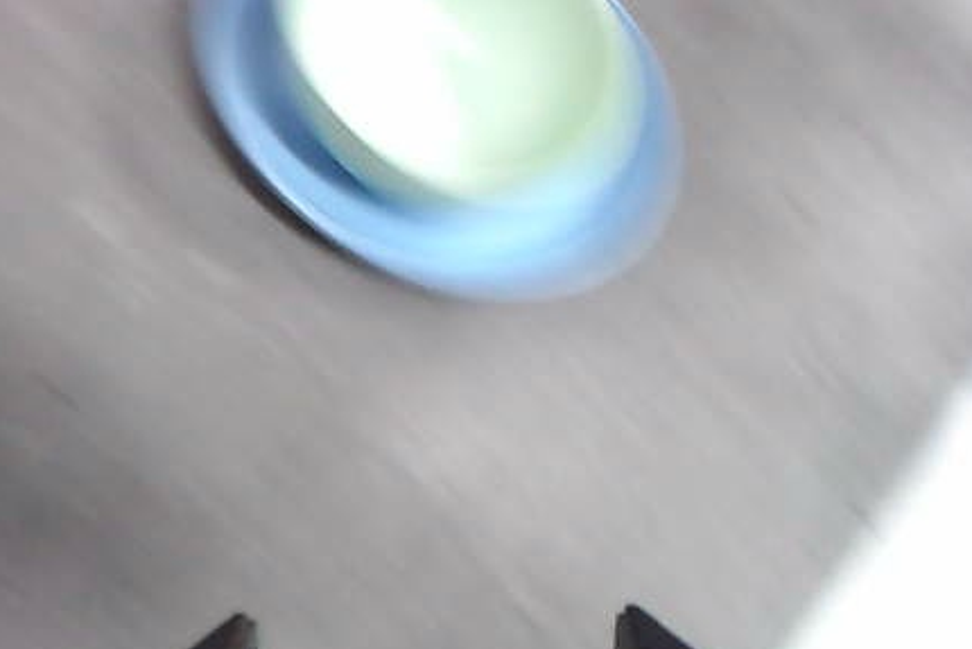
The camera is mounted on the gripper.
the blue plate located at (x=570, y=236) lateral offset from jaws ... Right 5.5 cm
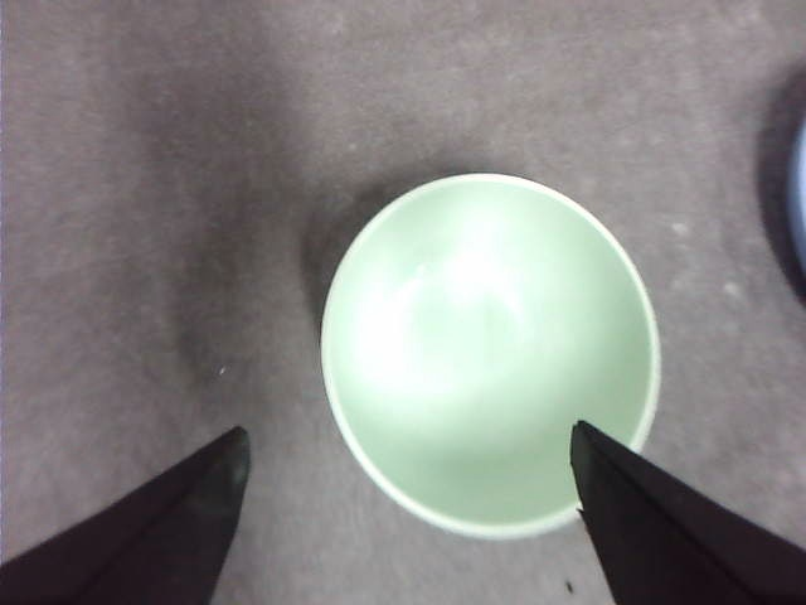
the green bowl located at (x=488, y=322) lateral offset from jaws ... Right 3.5 cm
